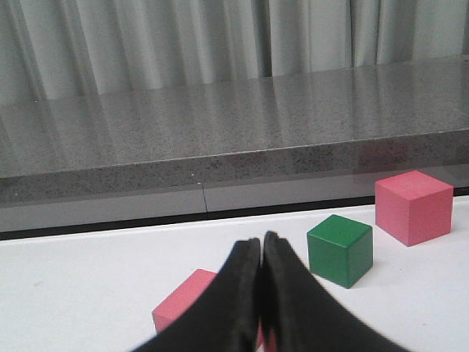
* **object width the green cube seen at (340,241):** 0.066 m
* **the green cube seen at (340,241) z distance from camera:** 0.394 m
